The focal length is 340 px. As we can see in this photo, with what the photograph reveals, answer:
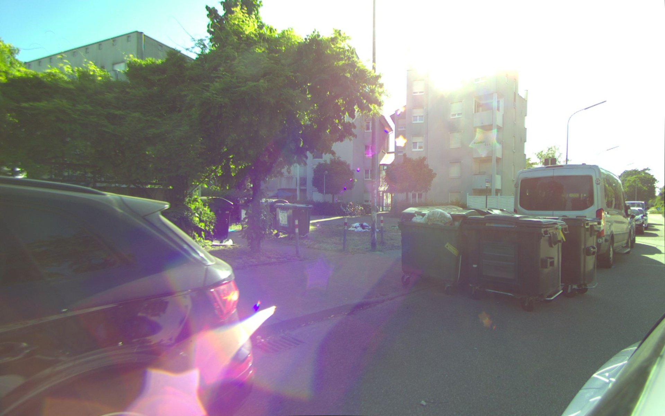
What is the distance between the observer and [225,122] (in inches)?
284

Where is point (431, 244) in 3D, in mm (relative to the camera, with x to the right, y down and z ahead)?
(1812, 680, 6051)

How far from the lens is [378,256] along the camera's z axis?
9012 mm

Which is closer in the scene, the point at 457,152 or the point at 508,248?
the point at 508,248

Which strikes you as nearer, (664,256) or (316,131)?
(316,131)

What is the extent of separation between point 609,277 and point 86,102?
11.0 metres

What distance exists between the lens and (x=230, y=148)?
7.43 metres

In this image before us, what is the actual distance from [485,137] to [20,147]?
33307 mm

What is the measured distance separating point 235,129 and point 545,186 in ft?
25.4

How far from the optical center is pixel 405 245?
6.47 metres

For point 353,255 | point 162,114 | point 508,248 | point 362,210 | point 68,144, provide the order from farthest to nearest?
point 362,210 > point 353,255 > point 162,114 > point 68,144 > point 508,248

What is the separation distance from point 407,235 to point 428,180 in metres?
23.1

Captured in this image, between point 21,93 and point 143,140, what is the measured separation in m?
2.30

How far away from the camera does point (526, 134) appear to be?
36.2m

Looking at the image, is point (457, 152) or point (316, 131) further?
point (457, 152)

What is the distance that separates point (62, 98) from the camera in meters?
6.53

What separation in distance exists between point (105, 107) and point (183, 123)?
4.78ft

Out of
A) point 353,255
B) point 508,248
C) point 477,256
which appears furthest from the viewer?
point 353,255

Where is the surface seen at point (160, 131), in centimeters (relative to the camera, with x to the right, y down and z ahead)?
(-344, -143, 706)

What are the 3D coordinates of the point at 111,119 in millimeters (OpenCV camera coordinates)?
(-4373, -1636, 6929)

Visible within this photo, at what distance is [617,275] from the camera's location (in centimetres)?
729

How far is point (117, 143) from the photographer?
271 inches

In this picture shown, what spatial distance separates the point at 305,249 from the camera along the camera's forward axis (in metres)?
10.1
